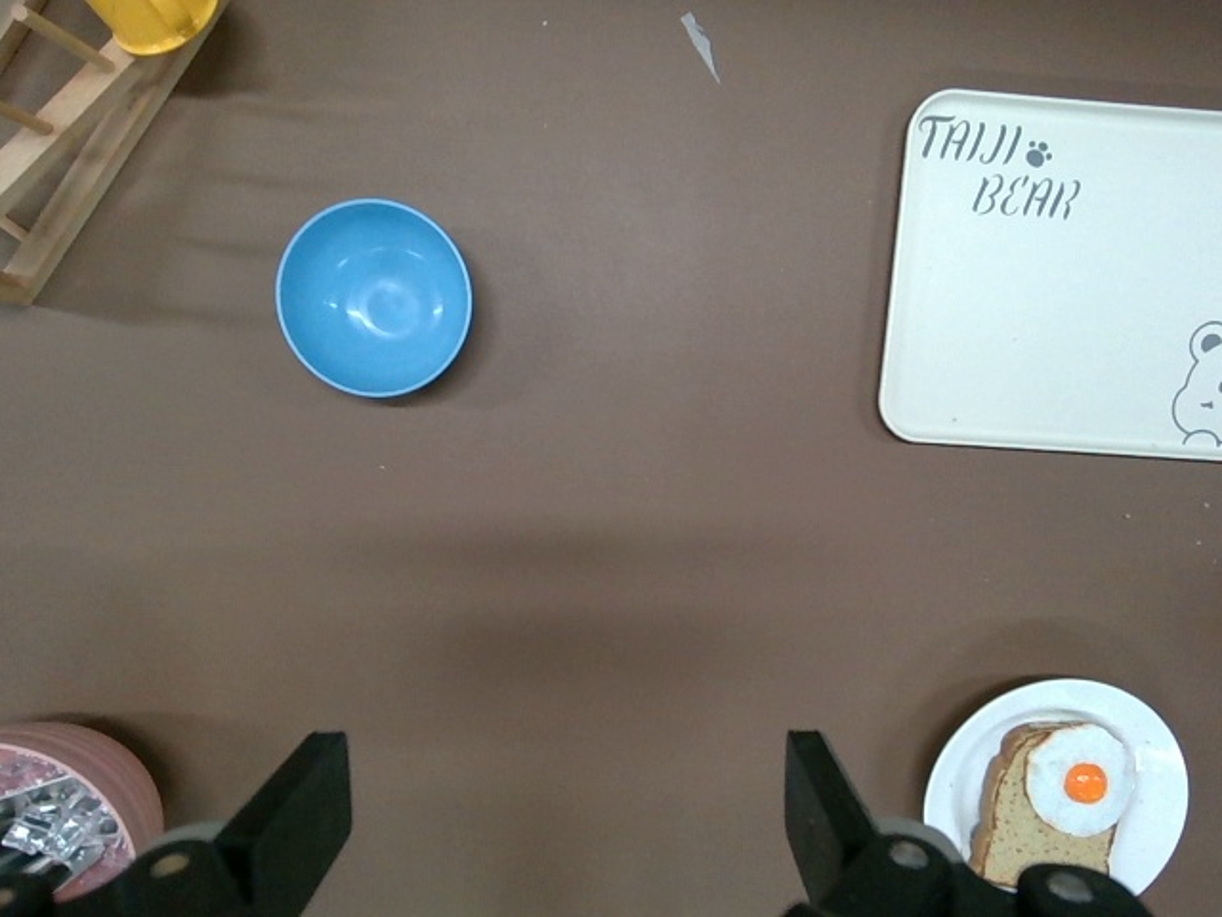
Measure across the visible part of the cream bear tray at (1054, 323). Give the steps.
Real size ≈ 26.6 cm
Edges: (1049, 448), (1070, 101)
Apparent size = sqrt((1070 - 1049)^2 + (448 - 101)^2) = 348 px
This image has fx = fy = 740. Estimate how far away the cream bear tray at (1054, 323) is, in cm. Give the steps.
Distance from the camera = focal length * real size / apparent size = 740 * 26.6 / 348 = 56.6 cm
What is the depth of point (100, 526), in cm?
57.6
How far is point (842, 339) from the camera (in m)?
0.578
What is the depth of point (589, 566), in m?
0.594
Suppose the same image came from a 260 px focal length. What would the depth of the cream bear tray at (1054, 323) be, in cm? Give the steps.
Distance from the camera = focal length * real size / apparent size = 260 * 26.6 / 348 = 19.9 cm
